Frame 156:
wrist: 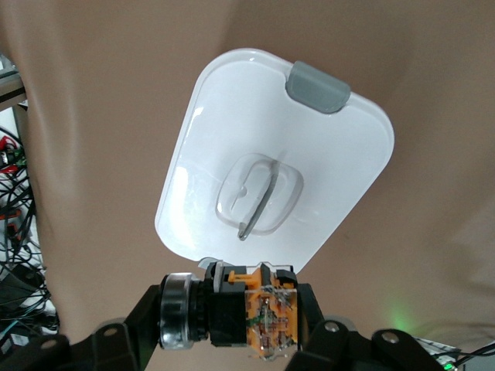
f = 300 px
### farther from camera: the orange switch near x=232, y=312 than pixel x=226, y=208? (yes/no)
no

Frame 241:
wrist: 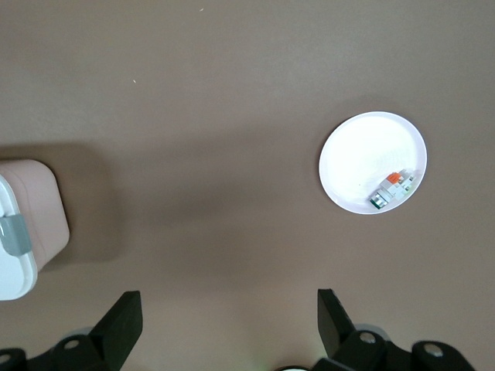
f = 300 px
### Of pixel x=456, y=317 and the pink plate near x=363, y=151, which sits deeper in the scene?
pixel x=456, y=317

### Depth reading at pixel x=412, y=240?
around 58 centimeters

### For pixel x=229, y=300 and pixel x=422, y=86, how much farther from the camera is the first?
around 15 centimeters

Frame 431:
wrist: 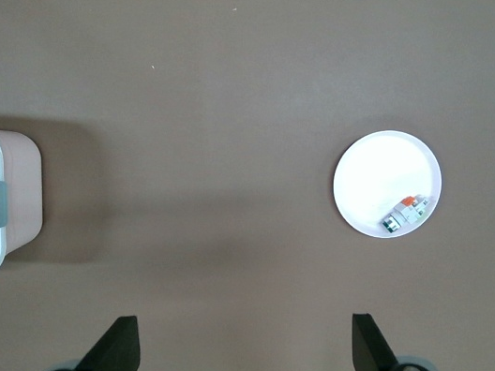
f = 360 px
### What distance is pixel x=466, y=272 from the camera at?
around 63 centimeters

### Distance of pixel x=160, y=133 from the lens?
around 64 centimeters

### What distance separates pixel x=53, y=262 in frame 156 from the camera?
around 77 centimeters

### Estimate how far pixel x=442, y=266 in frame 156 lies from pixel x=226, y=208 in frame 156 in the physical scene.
around 52 centimeters

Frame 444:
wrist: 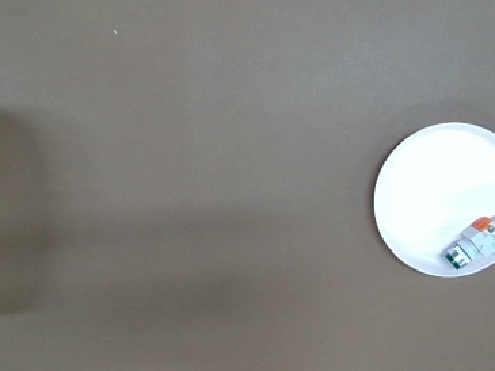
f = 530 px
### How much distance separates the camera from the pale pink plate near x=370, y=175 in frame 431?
around 62 centimeters

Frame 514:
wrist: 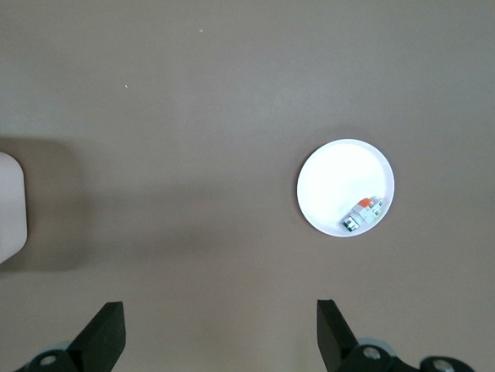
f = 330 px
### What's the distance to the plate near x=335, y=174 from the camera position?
around 62 centimeters

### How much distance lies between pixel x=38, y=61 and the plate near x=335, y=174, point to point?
around 58 centimeters

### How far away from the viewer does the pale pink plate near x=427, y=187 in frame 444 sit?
around 62 centimeters

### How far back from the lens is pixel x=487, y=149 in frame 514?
around 63 centimeters

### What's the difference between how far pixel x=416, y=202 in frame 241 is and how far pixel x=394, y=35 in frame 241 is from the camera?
around 8 centimeters

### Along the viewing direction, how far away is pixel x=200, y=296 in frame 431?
around 67 centimeters

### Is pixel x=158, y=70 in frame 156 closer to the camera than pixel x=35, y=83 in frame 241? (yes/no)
yes

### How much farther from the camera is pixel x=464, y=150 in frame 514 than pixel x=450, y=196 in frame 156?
9 centimeters

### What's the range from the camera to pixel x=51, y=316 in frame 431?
around 70 centimeters

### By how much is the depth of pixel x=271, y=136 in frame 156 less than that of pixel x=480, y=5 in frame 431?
23 centimeters

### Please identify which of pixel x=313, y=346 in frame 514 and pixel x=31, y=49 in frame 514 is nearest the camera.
pixel x=31, y=49 in frame 514

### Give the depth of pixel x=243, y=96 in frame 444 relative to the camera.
around 63 centimeters

